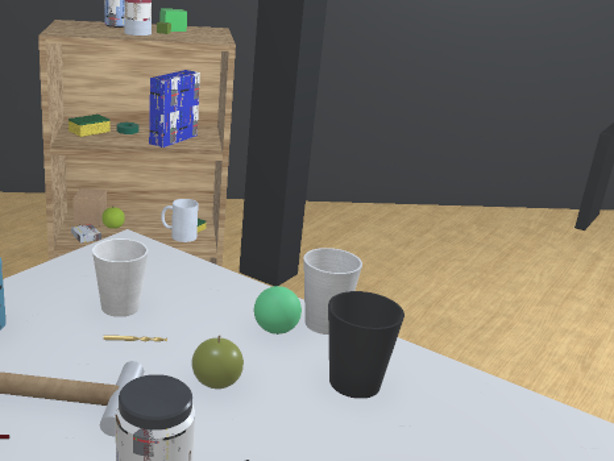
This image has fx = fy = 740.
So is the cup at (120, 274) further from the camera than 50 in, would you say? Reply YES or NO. NO
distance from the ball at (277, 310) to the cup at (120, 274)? roughly 8.7 in
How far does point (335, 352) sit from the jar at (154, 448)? About 12.2 in, straight-line.
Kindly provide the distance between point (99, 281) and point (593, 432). That's roughly 25.9 in.
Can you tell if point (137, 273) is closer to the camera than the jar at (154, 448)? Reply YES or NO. NO
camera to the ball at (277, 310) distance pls I'd estimate 39.4 in.
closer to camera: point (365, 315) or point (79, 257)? Point (365, 315) is nearer.
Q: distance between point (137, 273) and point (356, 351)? That's roughly 13.0 in.
